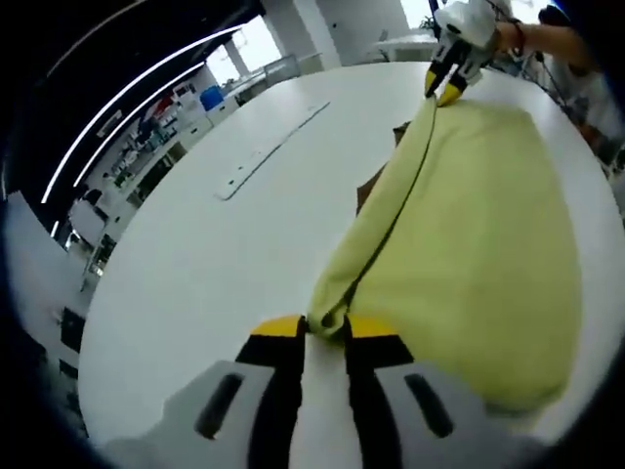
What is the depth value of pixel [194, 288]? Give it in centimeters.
19.6 centimeters from the camera.

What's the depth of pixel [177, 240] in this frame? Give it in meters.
0.275 meters, roughly.

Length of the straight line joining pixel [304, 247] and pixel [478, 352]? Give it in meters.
Close to 0.155 meters.

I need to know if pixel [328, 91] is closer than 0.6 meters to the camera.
Yes.

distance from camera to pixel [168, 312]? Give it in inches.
It's about 7.5 inches away.

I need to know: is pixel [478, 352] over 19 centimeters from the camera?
No.

